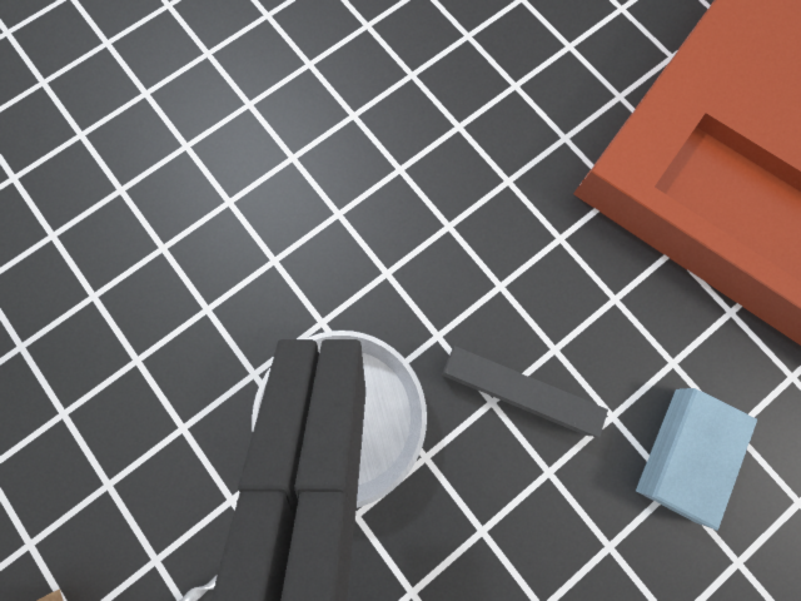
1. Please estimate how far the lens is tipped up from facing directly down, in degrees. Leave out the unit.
13
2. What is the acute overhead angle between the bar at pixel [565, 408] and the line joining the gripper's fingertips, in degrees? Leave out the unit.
23
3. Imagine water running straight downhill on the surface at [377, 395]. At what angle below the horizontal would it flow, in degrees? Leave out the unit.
0
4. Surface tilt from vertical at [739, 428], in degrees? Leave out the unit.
90
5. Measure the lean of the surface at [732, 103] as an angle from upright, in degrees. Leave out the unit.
90
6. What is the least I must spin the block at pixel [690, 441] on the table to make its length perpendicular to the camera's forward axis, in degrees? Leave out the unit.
62
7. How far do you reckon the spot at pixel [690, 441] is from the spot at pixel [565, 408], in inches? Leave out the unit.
1.9
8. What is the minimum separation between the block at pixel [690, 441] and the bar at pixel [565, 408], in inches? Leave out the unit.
1.0
